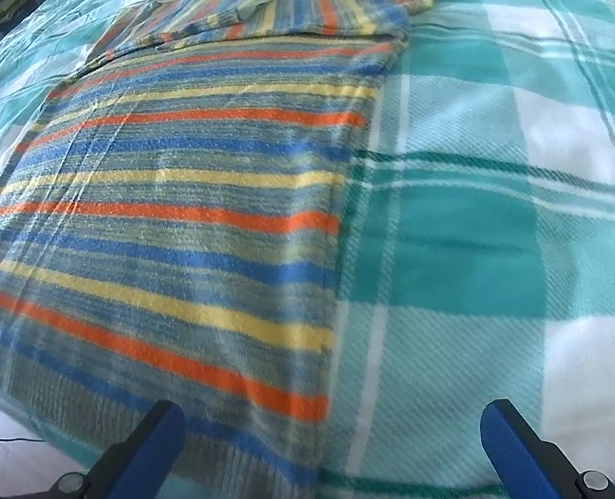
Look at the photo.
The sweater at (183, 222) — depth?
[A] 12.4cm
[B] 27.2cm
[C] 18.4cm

[C]

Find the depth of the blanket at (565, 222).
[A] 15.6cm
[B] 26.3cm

[A]

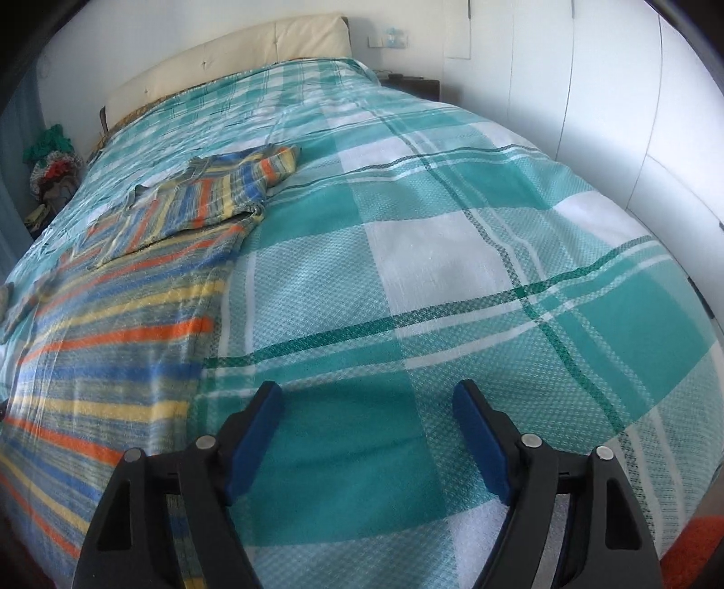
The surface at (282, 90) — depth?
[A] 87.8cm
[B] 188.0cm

[A]

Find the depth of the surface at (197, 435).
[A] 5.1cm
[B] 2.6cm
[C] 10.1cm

[C]

